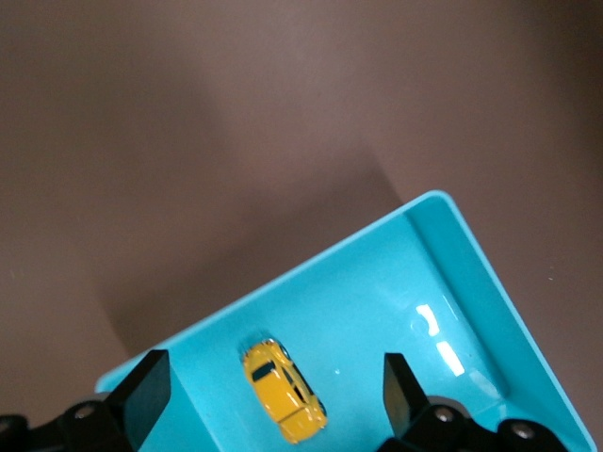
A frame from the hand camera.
Question: Tell which is farther away: pixel (175, 375) or the bin near (468, 247).
[A] pixel (175, 375)
[B] the bin near (468, 247)
Answer: A

Question: From the camera, how far is pixel (575, 433)?
[A] 1.25m
[B] 0.13m
[C] 0.59m
[D] 0.28m
Answer: D

Question: Not the pixel distance, the real one: how far is pixel (175, 375) from the bin near (468, 247)?
[A] 0.58m
[B] 1.06m
[C] 0.32m
[D] 1.92m
Answer: C

Question: Pixel (345, 264) or pixel (505, 315): which one is farther away from the camera?
[A] pixel (505, 315)
[B] pixel (345, 264)
Answer: B

